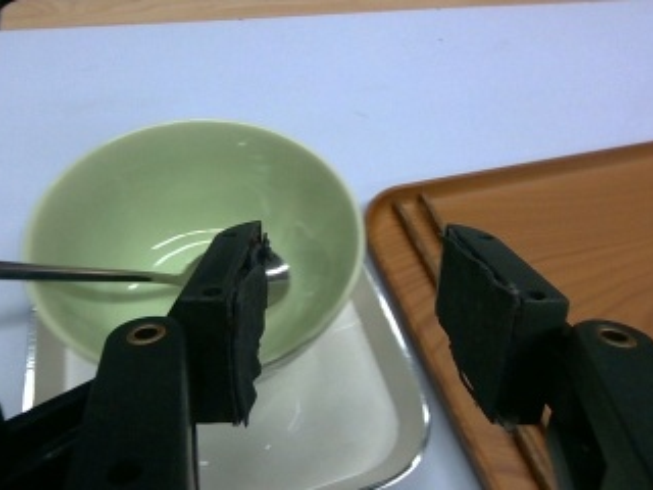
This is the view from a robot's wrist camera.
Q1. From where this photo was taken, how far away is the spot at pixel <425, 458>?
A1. about 18.7 centimetres

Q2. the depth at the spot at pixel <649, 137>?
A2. about 35.1 centimetres

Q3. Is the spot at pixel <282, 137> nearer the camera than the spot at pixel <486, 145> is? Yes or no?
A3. yes

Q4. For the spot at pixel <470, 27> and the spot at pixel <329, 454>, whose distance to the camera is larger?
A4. the spot at pixel <470, 27>

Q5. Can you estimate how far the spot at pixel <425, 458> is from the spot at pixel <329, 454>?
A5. about 4.1 centimetres

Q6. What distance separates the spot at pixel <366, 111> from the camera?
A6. about 32.2 centimetres

